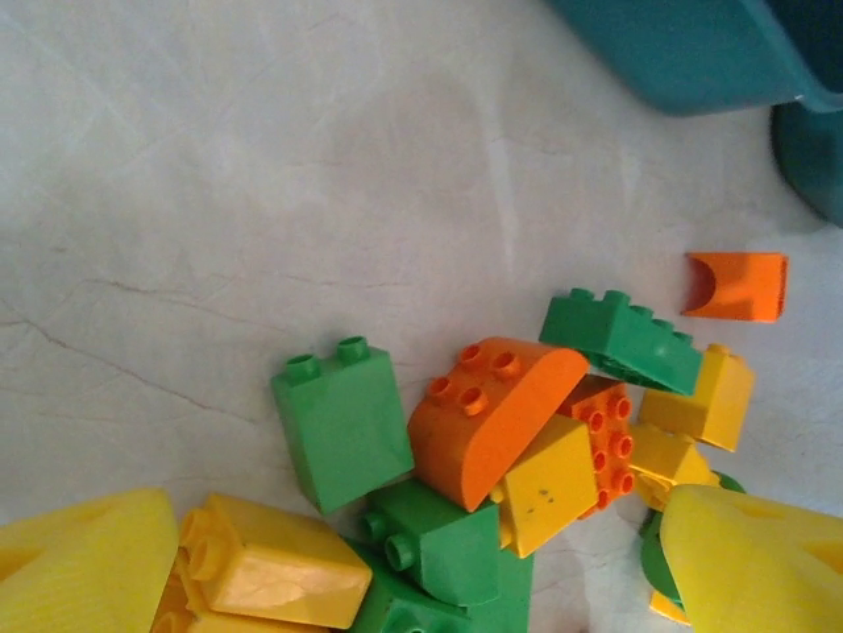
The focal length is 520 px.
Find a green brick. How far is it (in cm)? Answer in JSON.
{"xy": [344, 422], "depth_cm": 14.3}
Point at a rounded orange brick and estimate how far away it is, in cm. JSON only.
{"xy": [494, 416], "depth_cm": 15.2}
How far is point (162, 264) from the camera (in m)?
0.13
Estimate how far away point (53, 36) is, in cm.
11.2
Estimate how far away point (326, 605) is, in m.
0.13
